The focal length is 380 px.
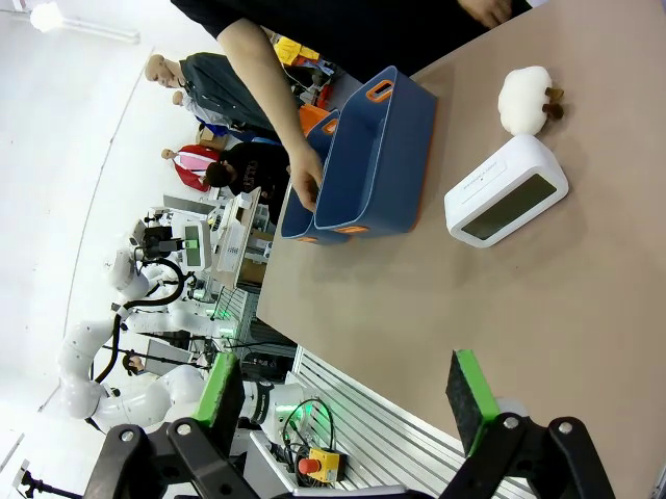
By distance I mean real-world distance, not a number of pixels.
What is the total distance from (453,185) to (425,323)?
197mm

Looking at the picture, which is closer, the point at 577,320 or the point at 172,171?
the point at 577,320

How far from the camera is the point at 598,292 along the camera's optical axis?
0.282m

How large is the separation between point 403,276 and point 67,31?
18.264ft

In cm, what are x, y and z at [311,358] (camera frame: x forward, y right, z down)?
(112.4, -6.7, 31.0)

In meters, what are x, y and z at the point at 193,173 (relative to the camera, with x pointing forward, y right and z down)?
(4.732, -1.884, -1.123)

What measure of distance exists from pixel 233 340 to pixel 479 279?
72.96 inches

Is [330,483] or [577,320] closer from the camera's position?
[577,320]

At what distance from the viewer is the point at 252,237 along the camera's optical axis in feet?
7.978

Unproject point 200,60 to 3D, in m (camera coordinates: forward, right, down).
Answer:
(1.735, -0.710, -1.045)

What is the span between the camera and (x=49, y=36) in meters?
3.329

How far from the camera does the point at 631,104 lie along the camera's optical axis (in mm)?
271

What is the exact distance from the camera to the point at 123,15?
3526mm

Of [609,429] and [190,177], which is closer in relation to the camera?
[609,429]

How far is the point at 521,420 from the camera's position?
0.321 ft

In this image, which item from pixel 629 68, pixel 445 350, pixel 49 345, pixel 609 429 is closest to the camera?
pixel 609 429

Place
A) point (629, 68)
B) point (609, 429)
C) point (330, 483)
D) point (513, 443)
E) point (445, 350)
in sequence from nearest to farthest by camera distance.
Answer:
point (513, 443) → point (609, 429) → point (629, 68) → point (445, 350) → point (330, 483)

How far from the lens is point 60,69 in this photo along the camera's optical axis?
3.537m

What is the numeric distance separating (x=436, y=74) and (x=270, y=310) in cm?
79.5

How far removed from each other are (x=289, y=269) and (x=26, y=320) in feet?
15.834

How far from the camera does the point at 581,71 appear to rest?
1.086ft

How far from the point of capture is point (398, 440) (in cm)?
67.9

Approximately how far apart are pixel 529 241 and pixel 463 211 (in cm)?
8.2
